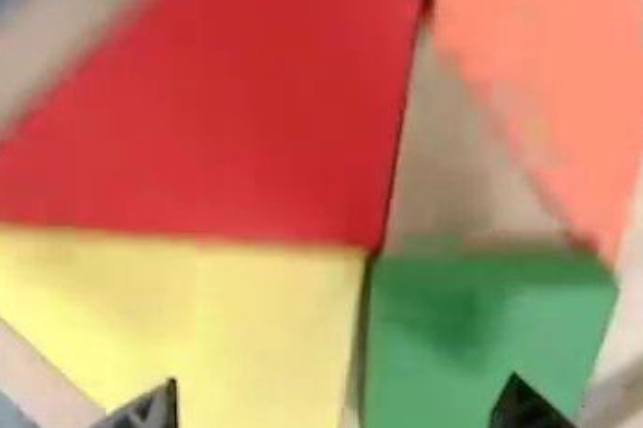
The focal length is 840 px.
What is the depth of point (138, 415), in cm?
11.5
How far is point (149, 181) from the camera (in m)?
0.124
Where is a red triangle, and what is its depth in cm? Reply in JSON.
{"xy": [236, 110], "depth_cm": 11.9}
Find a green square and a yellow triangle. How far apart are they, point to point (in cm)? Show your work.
Green square: pixel (459, 321), depth ≈ 13.0 cm
Yellow triangle: pixel (249, 324), depth ≈ 13.5 cm
Difference in the image plane ≈ 3.3 cm
Depth difference = 13.5 − 13.0 = 0.5 cm
Total distance = √(difference in the image plane² + depth difference²) = √(3.3² + 0.5²) = 3.3 cm
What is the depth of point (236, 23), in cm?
11.4
